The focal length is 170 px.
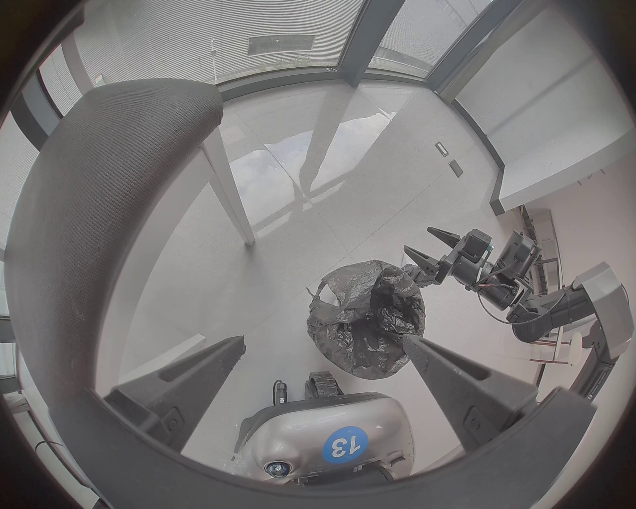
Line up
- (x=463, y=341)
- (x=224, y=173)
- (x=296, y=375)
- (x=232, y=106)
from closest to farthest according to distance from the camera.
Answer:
(x=224, y=173)
(x=296, y=375)
(x=232, y=106)
(x=463, y=341)

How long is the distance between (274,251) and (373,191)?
462 millimetres

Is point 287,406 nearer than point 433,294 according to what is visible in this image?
Yes

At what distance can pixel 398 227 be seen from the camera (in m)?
0.659

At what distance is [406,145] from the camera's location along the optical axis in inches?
31.48

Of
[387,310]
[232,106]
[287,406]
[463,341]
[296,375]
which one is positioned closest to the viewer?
[287,406]

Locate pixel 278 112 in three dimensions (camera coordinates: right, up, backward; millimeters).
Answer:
(-181, 647, -620)

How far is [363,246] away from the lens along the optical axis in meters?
0.600

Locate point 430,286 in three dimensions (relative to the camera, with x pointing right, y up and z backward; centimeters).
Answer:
(48.5, -13.3, -65.5)

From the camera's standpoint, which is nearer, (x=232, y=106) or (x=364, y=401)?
(x=364, y=401)

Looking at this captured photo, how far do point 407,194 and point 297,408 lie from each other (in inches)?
34.09

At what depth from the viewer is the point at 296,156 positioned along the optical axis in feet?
1.967

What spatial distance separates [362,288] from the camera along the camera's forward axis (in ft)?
0.966

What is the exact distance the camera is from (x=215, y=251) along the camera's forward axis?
46.6 centimetres

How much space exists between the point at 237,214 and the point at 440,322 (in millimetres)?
862

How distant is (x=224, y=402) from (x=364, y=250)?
27.13 inches

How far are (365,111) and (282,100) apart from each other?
46.8 cm

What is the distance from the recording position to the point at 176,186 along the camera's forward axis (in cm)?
10.7

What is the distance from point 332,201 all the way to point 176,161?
55.0cm

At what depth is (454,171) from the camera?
90.7cm

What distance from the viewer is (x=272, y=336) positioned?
1.532 ft

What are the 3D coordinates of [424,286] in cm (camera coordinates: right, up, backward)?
(38.2, -11.1, -55.0)

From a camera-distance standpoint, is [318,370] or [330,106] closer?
[318,370]
